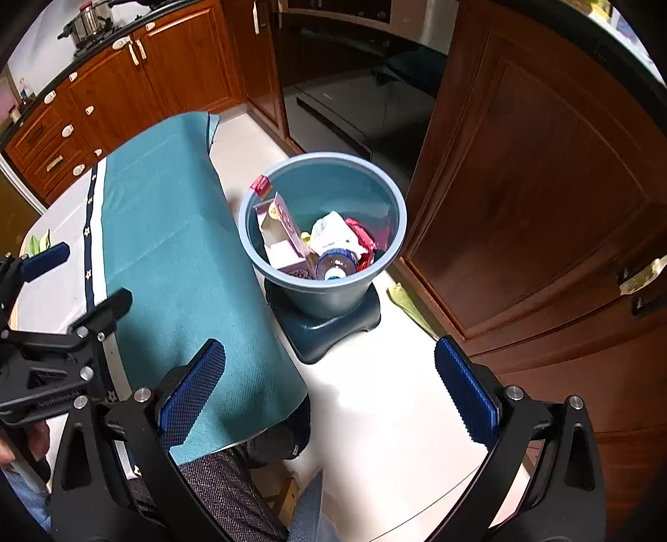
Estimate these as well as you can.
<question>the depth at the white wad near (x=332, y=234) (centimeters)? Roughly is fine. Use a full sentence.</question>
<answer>The z-distance from the camera to the white wad near (x=332, y=234) is 43 cm.</answer>
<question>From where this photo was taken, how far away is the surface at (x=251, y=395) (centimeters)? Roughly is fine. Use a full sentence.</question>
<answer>Relative to the camera, the surface at (x=251, y=395) sits at a depth of 19 cm.</answer>
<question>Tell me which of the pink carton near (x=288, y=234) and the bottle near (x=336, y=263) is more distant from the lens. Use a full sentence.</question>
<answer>In terms of distance to the camera, between the pink carton near (x=288, y=234) and the bottle near (x=336, y=263) the larger belongs to the bottle.</answer>
